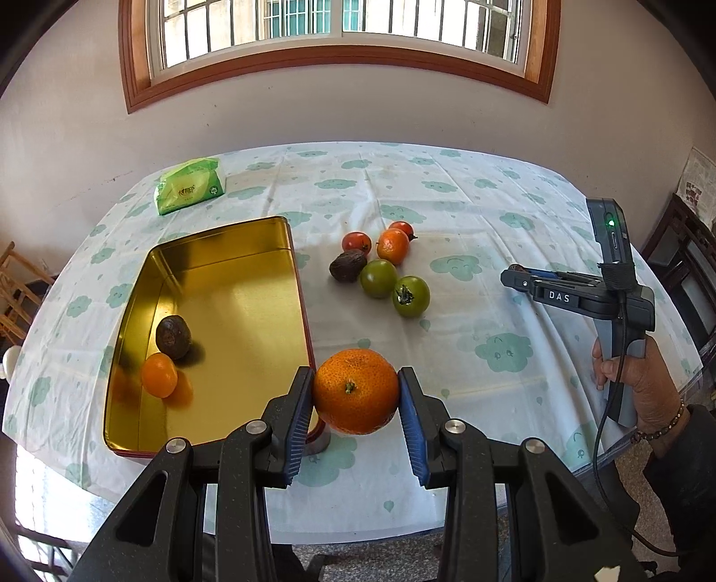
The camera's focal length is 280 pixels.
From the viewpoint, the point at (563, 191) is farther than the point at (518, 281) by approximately 280 millimetres.
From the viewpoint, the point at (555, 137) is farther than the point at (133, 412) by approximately 568 millimetres.
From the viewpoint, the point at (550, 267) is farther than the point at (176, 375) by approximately 123 millimetres.
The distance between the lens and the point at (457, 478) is 53 millimetres.
